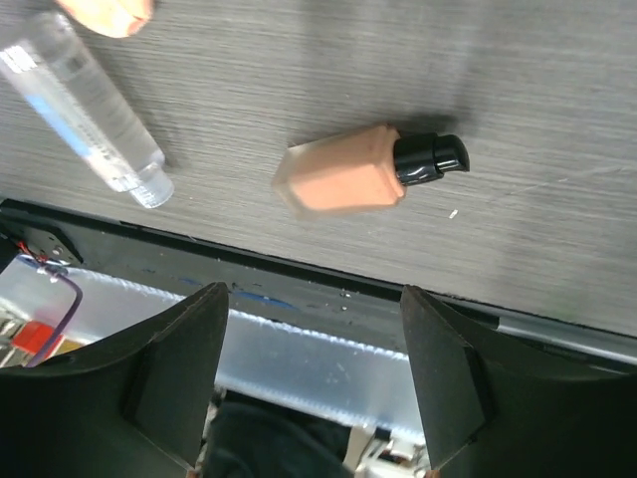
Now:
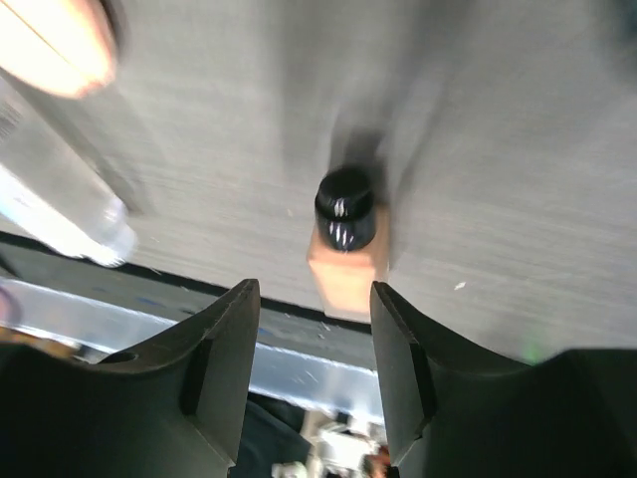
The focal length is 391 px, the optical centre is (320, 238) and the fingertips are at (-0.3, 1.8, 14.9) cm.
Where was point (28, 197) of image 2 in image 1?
[87, 123]
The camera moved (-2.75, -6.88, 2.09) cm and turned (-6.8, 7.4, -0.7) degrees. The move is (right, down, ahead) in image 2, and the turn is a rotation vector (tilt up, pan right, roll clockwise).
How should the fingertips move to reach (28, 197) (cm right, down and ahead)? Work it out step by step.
Match in image 1: (87, 123)
Lens distortion: small
Corrected for the turn = (87, 123) rotated by (6.8, -7.4, 0.7) degrees = (1, 53)
Disparity in y = 53 - 197 = -144 px
Pixels from centre = 53 - 238 = -185 px
Depth = (focal length * move down - pixels from centre * move ahead) / disparity = (391 * (-6.88) - (-185) * 2.09) / (-144) = (-2690.08 - (-386.65)) / (-144) = -2303.43 / (-144) = 16.0 cm
Right of the camera: about -12.1 cm
Down from the camera: about -1.7 cm
Offset = (right, down, depth) - fingertips = (-12.1, -1.7, 16.0) - (-0.3, 1.8, 14.9) = (-11.8, -3.5, 1.1) cm
Between the fingers? no
